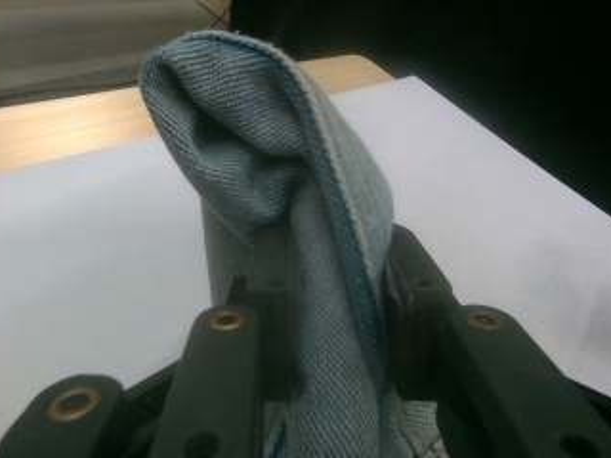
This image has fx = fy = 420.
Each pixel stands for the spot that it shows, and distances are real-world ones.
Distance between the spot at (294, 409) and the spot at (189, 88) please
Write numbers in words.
Seventy-one millimetres
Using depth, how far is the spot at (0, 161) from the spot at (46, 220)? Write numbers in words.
Ninety-one millimetres
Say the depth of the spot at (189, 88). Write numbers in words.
Eighty-six millimetres
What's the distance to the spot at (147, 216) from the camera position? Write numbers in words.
Two hundred ninety-nine millimetres
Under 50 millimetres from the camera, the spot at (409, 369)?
No
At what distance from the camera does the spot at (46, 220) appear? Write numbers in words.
Two hundred seventy-two millimetres
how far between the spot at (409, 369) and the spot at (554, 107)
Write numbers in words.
Eight hundred sixty-six millimetres
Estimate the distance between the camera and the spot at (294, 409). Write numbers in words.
Eighty-seven millimetres
